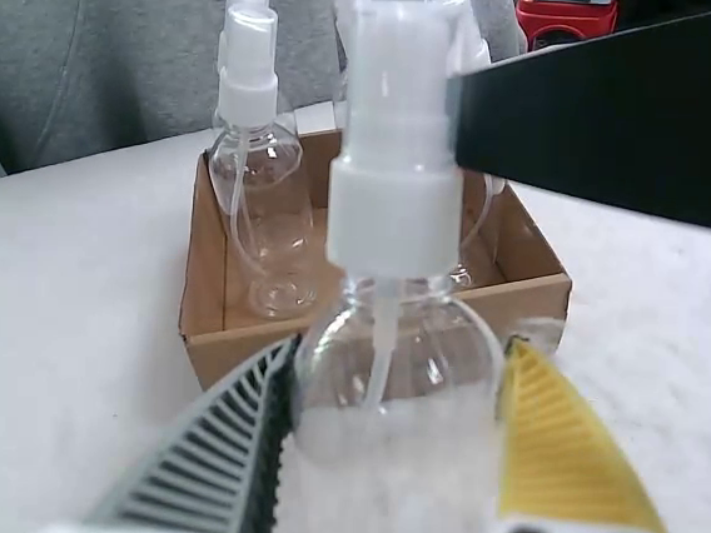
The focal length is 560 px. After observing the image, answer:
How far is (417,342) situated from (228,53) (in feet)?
0.559

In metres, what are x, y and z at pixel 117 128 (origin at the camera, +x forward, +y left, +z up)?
(0.486, 0.205, 0.119)

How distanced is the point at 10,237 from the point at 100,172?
3.35 inches

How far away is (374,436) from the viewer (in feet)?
0.332

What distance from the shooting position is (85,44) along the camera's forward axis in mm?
430

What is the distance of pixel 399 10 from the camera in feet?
0.274

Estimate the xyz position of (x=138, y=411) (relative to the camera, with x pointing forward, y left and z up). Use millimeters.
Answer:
(272, 103, -69)

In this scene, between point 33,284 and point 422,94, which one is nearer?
point 422,94

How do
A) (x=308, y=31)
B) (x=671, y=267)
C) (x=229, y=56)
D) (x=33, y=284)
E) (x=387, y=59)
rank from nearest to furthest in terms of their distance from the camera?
(x=387, y=59)
(x=229, y=56)
(x=671, y=267)
(x=33, y=284)
(x=308, y=31)

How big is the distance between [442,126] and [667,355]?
20.9 centimetres

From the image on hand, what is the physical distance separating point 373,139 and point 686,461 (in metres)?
0.195

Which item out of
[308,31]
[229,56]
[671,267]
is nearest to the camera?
[229,56]

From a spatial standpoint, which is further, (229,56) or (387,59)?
(229,56)

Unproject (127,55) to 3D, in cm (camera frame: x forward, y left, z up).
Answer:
(44.3, 17.9, 16.5)

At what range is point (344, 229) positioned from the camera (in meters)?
0.095

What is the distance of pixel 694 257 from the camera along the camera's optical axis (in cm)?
29.0

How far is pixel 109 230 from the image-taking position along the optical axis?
399 millimetres

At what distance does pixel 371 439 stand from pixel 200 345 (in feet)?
0.478

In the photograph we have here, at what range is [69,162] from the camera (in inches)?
19.31

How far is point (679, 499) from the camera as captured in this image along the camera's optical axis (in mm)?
202

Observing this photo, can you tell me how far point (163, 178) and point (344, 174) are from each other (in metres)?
0.380

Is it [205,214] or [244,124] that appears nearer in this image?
[244,124]

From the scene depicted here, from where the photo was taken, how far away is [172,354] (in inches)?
11.77
